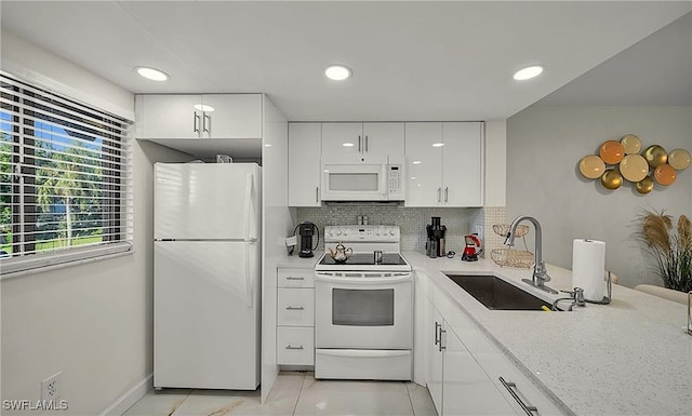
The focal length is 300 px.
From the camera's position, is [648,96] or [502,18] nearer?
[502,18]

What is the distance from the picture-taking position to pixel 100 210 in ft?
6.18

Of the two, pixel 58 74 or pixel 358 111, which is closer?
pixel 58 74

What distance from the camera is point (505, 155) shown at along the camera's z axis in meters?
2.72

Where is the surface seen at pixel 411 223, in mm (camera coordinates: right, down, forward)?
(666, 154, 3064)

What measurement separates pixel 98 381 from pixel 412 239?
2.60 meters

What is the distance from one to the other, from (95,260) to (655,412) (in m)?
2.42

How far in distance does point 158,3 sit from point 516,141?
3180 mm

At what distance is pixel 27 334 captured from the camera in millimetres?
1407

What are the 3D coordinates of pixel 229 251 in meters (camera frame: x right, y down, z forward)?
(-0.80, 0.30, 2.08)

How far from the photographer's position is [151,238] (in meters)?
2.26

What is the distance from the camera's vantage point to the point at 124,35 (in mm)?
1375

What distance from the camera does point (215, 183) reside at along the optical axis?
211cm

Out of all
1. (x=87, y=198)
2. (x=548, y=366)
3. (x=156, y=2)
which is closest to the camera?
(x=548, y=366)

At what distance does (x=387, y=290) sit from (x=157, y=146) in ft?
6.87

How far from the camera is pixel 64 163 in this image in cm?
162

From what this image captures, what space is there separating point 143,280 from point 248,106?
1.46 metres

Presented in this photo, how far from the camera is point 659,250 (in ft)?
10.2

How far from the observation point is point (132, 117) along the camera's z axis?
6.81ft

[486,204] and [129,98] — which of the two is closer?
[129,98]

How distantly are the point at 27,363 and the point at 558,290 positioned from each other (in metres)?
2.69

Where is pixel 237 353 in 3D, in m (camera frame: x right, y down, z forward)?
(-0.77, 1.03, 2.12)

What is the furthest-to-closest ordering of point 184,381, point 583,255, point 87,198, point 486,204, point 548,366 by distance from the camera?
point 486,204
point 184,381
point 87,198
point 583,255
point 548,366
